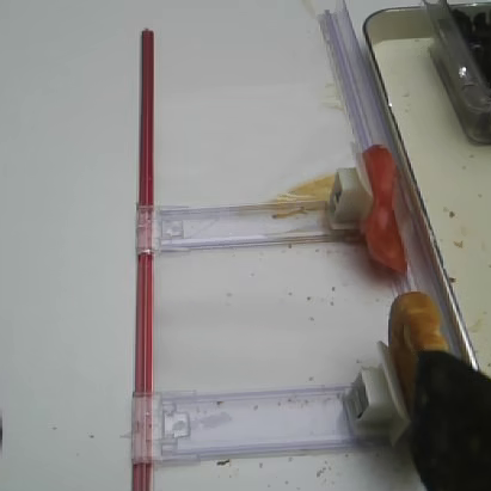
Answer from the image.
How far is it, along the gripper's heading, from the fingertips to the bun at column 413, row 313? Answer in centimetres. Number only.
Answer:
14
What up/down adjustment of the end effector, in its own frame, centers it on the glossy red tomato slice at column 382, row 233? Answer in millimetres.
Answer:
43 down
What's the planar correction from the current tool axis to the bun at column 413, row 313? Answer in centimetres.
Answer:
10 to the right / 5 down
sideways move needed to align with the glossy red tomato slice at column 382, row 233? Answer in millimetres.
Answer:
109 to the right
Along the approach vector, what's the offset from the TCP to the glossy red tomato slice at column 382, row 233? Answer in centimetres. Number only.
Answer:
23
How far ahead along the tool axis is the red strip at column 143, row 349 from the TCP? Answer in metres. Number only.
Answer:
0.21
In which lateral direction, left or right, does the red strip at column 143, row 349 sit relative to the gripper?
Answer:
left
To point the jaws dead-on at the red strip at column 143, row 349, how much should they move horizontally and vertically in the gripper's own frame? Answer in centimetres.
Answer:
3 to the left / 11 down
